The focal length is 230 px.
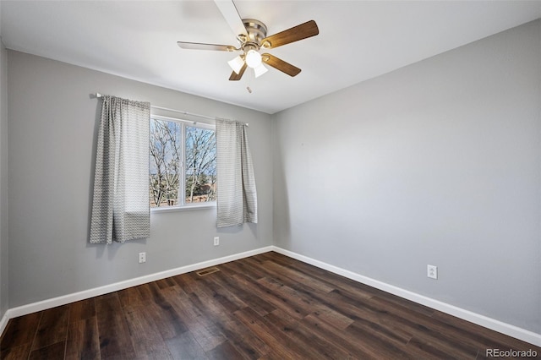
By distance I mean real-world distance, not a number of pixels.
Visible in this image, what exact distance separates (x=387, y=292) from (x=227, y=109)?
3.25 metres

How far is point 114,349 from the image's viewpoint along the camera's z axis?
5.60ft

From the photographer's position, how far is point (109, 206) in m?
2.47

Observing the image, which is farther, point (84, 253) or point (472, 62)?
point (84, 253)

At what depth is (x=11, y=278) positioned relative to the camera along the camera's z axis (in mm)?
2092

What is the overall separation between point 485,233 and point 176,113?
3.59 m

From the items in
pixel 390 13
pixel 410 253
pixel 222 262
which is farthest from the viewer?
pixel 222 262

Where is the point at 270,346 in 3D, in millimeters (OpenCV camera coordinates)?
(3, 1267, 1742)

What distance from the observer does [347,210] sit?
3.00 metres

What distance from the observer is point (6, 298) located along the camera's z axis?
6.68 ft

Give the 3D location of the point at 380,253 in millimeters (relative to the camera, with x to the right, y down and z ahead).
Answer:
(1278, 847, 2660)

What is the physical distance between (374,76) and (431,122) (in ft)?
2.78

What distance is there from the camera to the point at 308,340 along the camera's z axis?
1.82 meters

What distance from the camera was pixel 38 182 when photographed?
7.26ft

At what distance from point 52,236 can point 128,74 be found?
6.14 ft

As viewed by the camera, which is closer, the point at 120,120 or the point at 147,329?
the point at 147,329

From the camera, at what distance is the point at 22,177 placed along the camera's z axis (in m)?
2.14

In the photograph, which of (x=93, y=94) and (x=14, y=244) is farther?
(x=93, y=94)

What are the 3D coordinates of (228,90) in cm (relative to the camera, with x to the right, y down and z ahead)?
(-56, -120, 310)

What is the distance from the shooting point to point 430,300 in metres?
2.26

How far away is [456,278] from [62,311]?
3.73 meters

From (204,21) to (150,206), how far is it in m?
2.17

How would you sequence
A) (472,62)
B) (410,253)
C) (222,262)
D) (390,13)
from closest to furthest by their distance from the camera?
(390,13) → (472,62) → (410,253) → (222,262)
